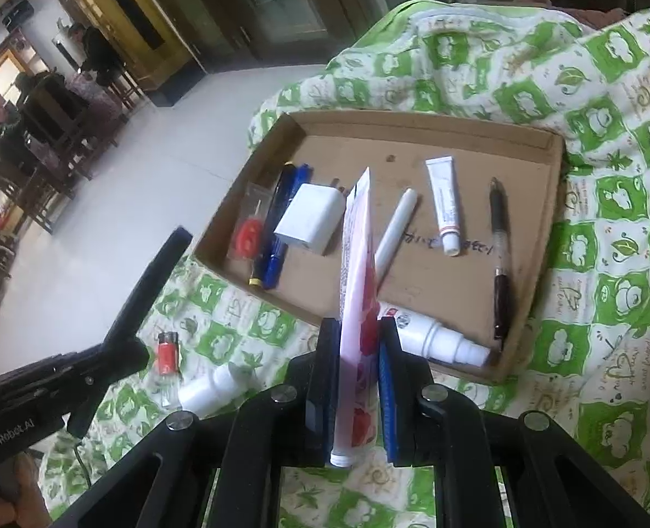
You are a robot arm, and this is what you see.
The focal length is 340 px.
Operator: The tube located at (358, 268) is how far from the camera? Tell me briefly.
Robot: Estimated at 10.6 centimetres.
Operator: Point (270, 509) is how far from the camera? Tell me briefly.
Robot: Estimated at 5.0 centimetres.
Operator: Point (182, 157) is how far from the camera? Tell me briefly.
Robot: Estimated at 167.6 centimetres.
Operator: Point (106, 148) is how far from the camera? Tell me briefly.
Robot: Estimated at 248.1 centimetres.
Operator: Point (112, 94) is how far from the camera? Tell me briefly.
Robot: Estimated at 245.1 centimetres.
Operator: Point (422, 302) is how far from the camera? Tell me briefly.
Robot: Estimated at 24.3 centimetres.
